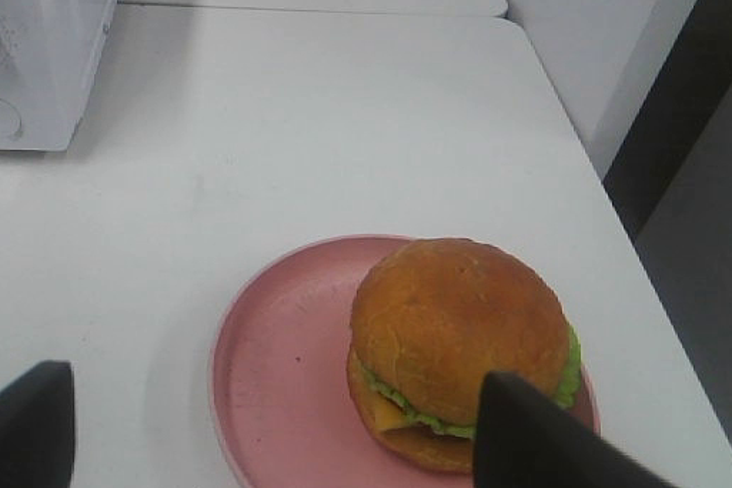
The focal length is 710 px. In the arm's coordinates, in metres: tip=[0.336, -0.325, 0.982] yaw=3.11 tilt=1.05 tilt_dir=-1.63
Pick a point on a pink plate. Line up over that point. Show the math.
Pink plate: pixel (284, 401)
Spot straight below the gripper: below the image
Gap right in the image ≈ 0.019 m
Gap up in the image ≈ 0.120 m
Image right, in the arm's axes = (cos(yaw), sin(yaw)) = (cos(3.11), sin(3.11)) = (-1.000, 0.032)
Image up, in the arm's axes = (-sin(yaw), cos(yaw)) = (-0.032, -1.000)
Move = gap right · image right + gap up · image up = 0.019 · (-1.000, 0.032) + 0.120 · (-0.032, -1.000) = (-0.023, -0.119) m
New position = tip + move = (0.336, -0.325) + (-0.023, -0.119) = (0.313, -0.444) m
Length of the move = √((-0.023)² + (-0.119)²) = 0.121 m
Lined up before moving (within 0.02 m)? 0.121 ≥ 0.02, so no
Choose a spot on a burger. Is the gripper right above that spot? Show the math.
Burger: pixel (458, 328)
Spot straight below the gripper: below the image
Gap right in the image ≈ 0.085 m
Gap up in the image ≈ 0.105 m
Image right, in the arm's axes = (cos(yaw), sin(yaw)) = (cos(3.11), sin(3.11)) = (-1.000, 0.032)
Image up, in the arm's axes = (-sin(yaw), cos(yaw)) = (-0.032, -1.000)
Move = gap right · image right + gap up · image up = 0.085 · (-1.000, 0.032) + 0.105 · (-0.032, -1.000) = (-0.088, -0.102) m
New position = tip + move = (0.336, -0.325) + (-0.088, -0.102) = (0.248, -0.427) m
Length of the move = √((-0.088)² + (-0.102)²) = 0.135 m
Lined up (within 0.02 m)? 0.135 ≥ 0.02, so no
